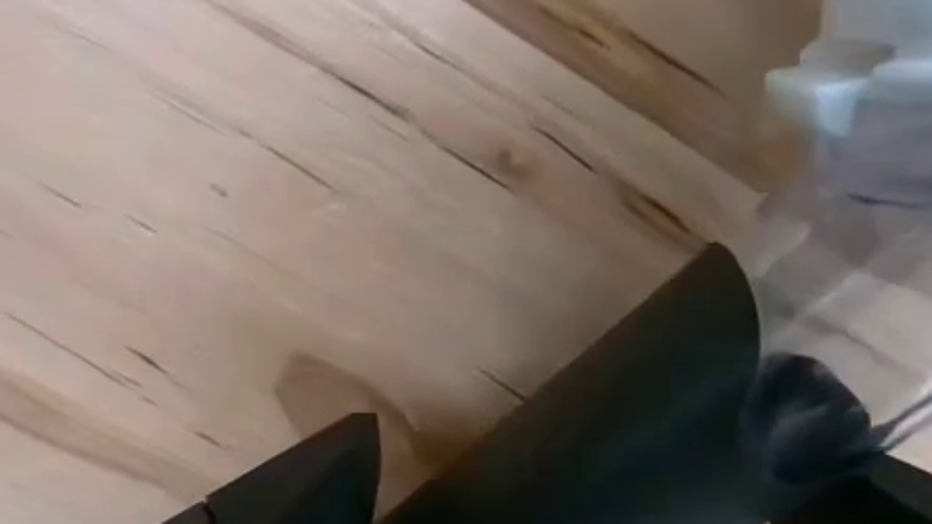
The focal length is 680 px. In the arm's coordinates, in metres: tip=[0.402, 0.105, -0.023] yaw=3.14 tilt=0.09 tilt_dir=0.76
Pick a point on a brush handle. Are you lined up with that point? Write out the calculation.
Brush handle: pixel (566, 447)
Going straight down, the gripper lands at: (580, 439)
Error right in the image: about -0.003 m
Error up in the image: about 0.010 m
Image right, in the arm's axes = (cos(yaw), sin(yaw)) = (cos(3.14), sin(3.14)) = (-1.000, 0.002)
Image up, in the arm's axes = (-sin(yaw), cos(yaw)) = (-0.002, -1.000)
Move = error right * image right + error up * image up = -0.003 * (-1.000, 0.002) + 0.010 * (-0.002, -1.000) = (0.003, -0.010) m
New position = tip + move = (0.402, 0.105) + (0.003, -0.010) = (0.405, 0.095) m
Length of the move = sqrt(0.003^2 + (-0.010)^2) = 0.010 m
Lined up (within 0.02 m)? 0.010 < 0.02, so yes
